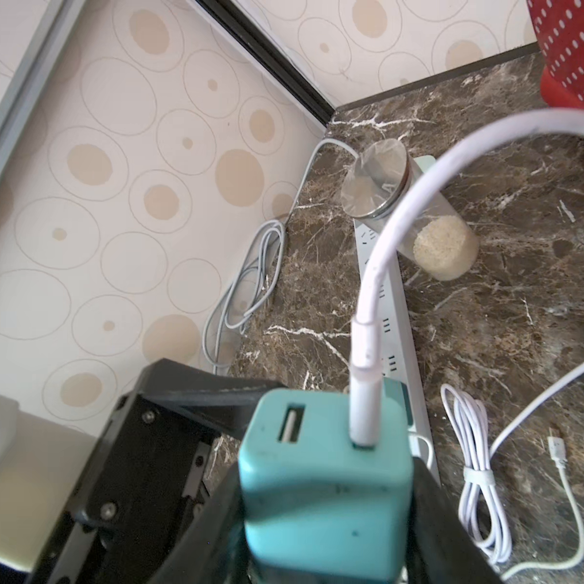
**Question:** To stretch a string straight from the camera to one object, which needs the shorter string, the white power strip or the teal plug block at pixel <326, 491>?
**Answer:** the teal plug block

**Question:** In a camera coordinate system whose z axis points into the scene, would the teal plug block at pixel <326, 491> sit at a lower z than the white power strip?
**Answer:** yes

